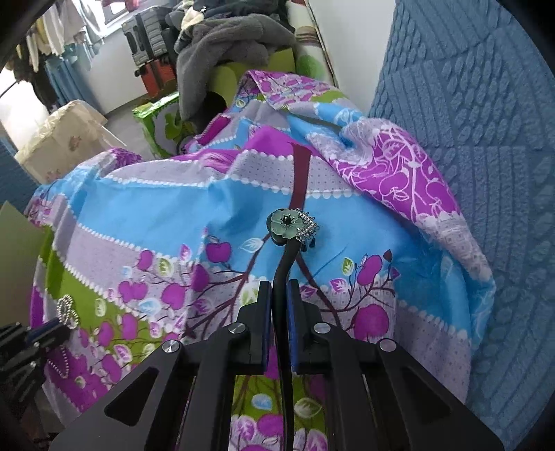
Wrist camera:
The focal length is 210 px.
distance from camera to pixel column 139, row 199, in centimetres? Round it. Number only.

19

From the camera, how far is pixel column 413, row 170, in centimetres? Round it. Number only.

10

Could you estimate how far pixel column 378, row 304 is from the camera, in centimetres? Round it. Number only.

10

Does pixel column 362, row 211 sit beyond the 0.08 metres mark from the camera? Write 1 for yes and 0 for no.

1

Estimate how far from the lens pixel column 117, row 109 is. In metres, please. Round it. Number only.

1.56

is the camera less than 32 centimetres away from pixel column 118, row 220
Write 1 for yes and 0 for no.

1

